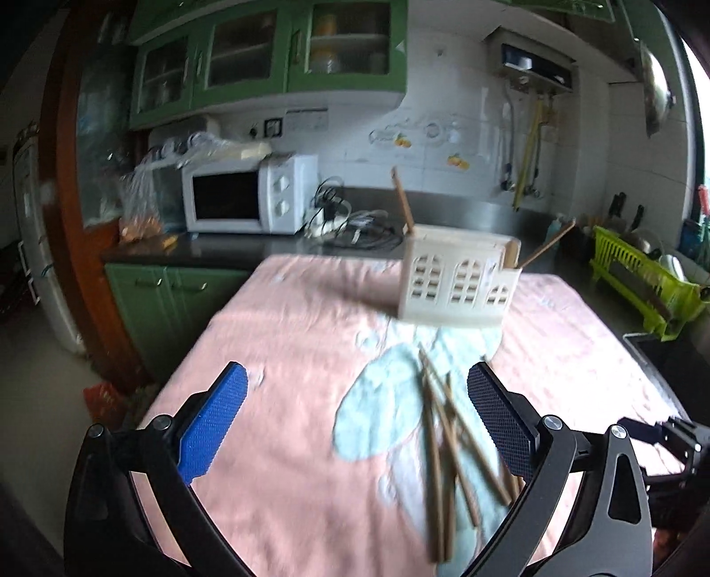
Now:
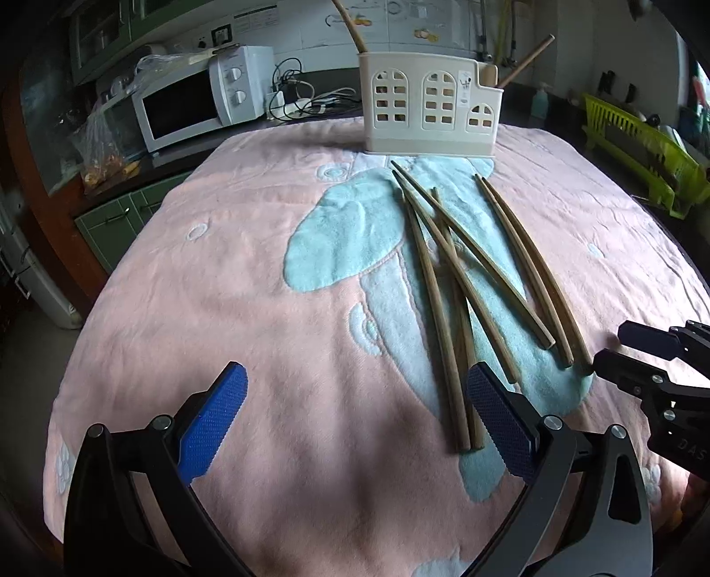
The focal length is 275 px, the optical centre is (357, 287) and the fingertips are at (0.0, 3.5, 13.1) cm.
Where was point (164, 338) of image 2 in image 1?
[240, 475]
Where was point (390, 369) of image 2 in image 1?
[401, 517]
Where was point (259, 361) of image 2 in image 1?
[319, 504]
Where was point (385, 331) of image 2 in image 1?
[401, 493]
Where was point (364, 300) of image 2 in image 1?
[389, 471]
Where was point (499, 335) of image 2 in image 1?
[472, 497]
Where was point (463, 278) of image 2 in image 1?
[456, 458]
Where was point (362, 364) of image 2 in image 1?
[385, 512]
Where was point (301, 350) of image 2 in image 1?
[347, 500]
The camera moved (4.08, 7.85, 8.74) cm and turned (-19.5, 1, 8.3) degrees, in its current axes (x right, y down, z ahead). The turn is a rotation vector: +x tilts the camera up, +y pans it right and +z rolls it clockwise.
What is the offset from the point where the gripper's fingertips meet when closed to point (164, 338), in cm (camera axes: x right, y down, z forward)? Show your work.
Same point in image 1: (240, 475)
Lens distortion: too large to triangulate
Depth ≈ 15.5 cm
Right of the camera ≈ -13.5 cm
Down from the camera ≈ 3.6 cm
From the fingertips = (right, down, depth) − fingertips = (-13.5, 3.6, 15.5) − (0.0, 3.5, 13.1) = (-13.5, 0.1, 2.4) cm
Between the fingers? no
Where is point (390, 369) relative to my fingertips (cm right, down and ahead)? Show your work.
Same point in image 1: (401, 517)
Lens distortion: too large to triangulate
Depth ≈ 14.1 cm
Right of the camera ≈ 1.8 cm
Down from the camera ≈ 4.4 cm
From the fingertips = (right, down, depth) − fingertips = (1.8, 4.4, 14.1) − (0.0, 3.5, 13.1) = (1.8, 0.9, 1.0) cm
Between the fingers? maybe
